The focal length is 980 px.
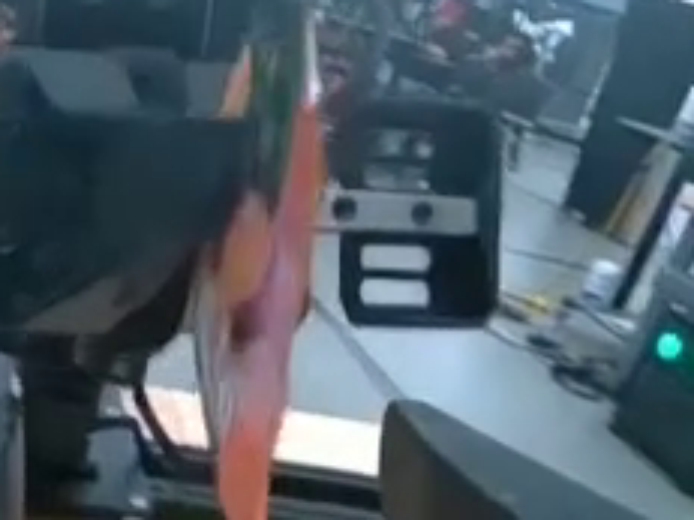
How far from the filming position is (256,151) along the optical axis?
0.484 ft

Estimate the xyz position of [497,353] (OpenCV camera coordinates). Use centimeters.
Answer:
(57.1, 37.8, 415.2)

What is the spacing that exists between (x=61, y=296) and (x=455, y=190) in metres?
0.11

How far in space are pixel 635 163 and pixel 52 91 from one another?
15.896ft

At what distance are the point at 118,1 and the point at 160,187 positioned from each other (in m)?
0.09

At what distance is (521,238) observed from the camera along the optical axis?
526.7 cm

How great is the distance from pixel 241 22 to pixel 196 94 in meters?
0.05

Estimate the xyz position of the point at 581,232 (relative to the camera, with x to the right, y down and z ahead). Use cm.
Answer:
(110.5, -12.8, 520.7)

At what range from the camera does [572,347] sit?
4208mm

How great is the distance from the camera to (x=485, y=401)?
3551mm

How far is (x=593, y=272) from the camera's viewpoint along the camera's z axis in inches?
188.20

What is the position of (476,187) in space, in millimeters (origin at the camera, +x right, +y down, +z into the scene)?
(30, -18, 260)

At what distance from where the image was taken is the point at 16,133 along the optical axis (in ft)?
0.62

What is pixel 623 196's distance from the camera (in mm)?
4919

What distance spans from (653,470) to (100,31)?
3.51 m

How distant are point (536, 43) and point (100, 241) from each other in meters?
5.31

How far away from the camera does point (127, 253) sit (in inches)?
6.75

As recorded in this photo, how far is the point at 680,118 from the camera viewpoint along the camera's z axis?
457.5cm
